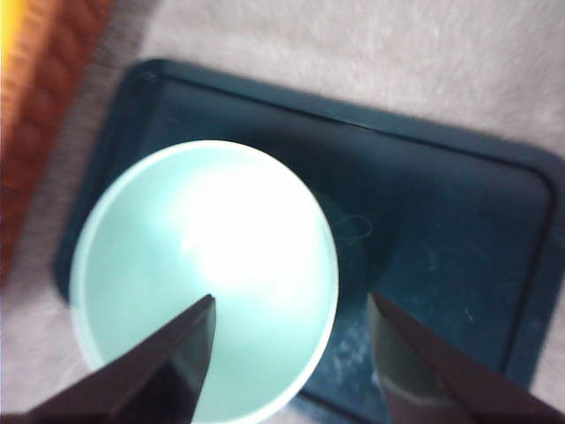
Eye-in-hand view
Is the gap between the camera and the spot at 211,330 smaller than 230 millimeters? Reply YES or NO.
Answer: YES
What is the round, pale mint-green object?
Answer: A bowl or cup
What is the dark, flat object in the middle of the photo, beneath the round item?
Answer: It is a dark tray with rounded corners and a raised rim.
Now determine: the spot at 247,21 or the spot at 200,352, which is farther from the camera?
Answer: the spot at 247,21
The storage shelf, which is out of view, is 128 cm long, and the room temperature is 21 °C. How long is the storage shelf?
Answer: 128 cm
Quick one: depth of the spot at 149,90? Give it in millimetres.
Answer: 252 millimeters
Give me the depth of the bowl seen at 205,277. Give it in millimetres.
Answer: 223 millimeters
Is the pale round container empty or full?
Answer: The pale round container looks empty.
